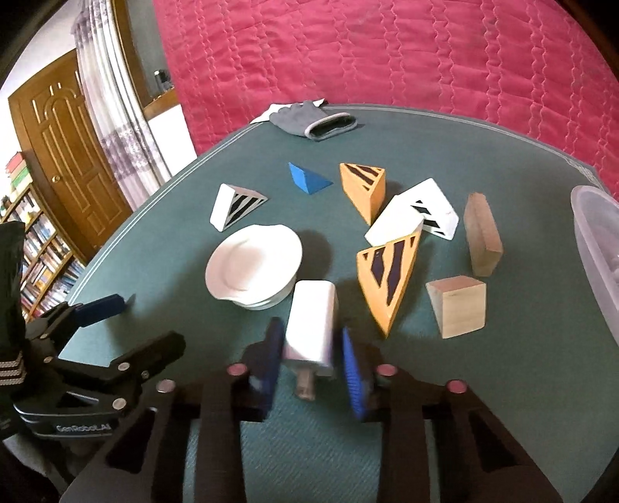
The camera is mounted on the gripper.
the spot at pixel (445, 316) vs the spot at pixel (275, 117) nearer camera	spot at pixel (445, 316)
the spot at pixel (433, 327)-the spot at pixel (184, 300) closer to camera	spot at pixel (433, 327)
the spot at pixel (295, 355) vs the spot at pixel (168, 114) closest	spot at pixel (295, 355)
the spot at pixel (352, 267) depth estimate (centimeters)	15.4
